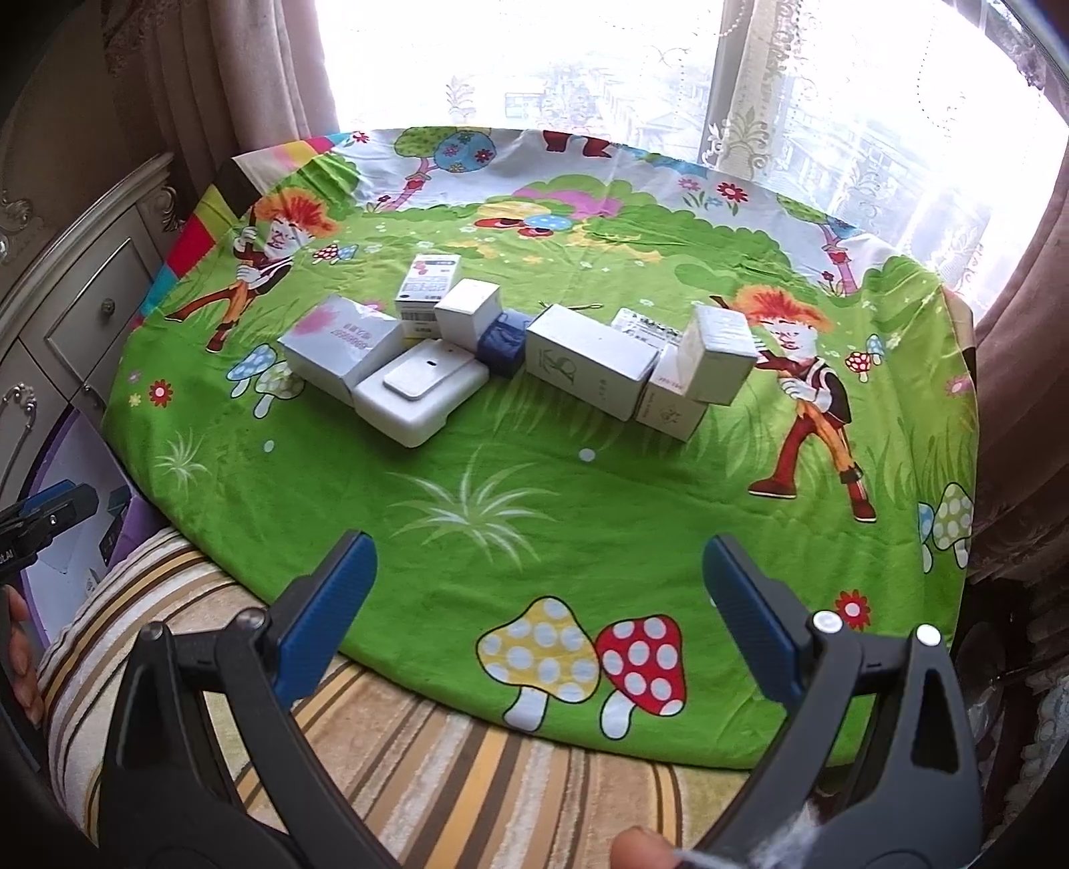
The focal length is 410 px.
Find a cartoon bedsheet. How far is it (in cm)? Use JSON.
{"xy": [534, 482], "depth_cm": 24.8}
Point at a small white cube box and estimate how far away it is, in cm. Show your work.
Pixel: (467, 305)
Edge pixels: (447, 342), (485, 282)
Apparent span = √((485 - 447)² + (342 - 282)²) = 71 px
Real span ≈ 5.1 cm
Distance = focal length · real span / apparent span = 410 · 5.1 / 71 = 29.5 cm
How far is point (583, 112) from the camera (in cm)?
49.3
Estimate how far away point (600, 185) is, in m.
0.481
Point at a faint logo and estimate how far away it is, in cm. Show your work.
Pixel: (556, 362)
Edge pixels: (539, 355), (575, 374)
Apparent span = √((575 - 539)² + (374 - 355)²) = 41 px
Real span ≈ 2.8 cm
Distance = focal length · real span / apparent span = 410 · 2.8 / 41 = 28.0 cm
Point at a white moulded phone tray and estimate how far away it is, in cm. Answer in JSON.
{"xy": [420, 395], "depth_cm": 25.4}
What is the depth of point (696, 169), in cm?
47.3
